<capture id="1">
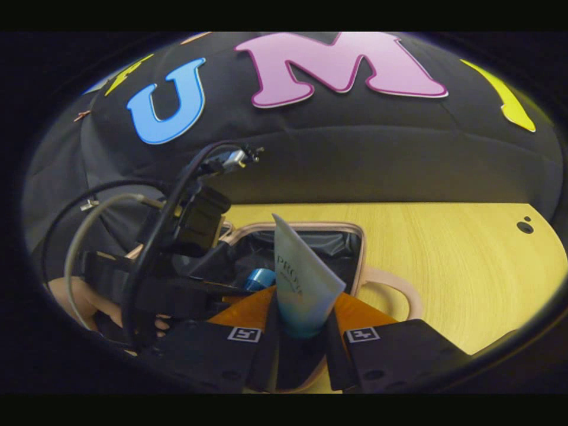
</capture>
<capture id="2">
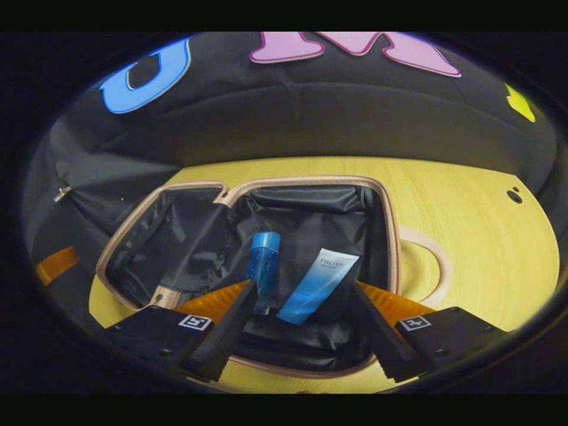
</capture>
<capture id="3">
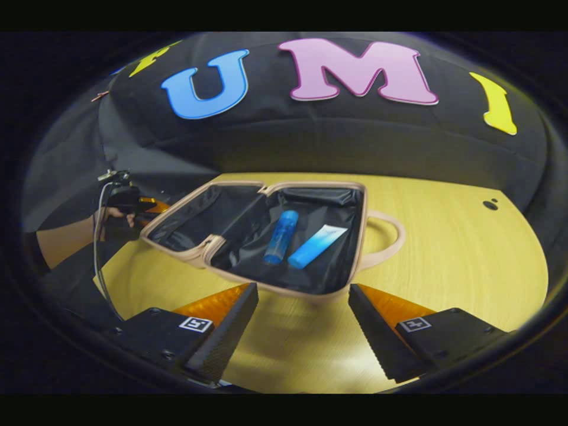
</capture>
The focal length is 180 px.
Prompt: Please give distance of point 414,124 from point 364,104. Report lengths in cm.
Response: Roughly 15 centimeters.

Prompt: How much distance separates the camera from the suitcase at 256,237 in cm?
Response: Roughly 38 centimeters.

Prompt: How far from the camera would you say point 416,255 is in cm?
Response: Roughly 26 centimeters.

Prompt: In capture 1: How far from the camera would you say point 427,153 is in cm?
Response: Roughly 25 centimeters.

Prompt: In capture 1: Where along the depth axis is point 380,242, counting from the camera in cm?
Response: Roughly 28 centimeters.

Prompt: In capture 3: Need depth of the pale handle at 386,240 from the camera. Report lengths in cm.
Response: Roughly 31 centimeters.

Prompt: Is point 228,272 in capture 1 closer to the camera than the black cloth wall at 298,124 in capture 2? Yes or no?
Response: Yes.

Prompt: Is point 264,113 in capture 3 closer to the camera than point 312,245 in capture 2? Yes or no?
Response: No.

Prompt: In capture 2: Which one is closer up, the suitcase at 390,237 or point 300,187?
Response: The suitcase at 390,237.

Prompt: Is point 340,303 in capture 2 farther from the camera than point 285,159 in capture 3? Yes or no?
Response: No.

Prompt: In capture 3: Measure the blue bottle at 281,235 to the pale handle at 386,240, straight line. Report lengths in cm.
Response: Roughly 21 centimeters.

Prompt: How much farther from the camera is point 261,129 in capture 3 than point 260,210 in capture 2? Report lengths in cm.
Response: 18 centimeters.

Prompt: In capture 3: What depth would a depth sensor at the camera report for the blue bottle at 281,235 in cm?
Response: Roughly 35 centimeters.

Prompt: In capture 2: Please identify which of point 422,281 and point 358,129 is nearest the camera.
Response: Point 422,281.

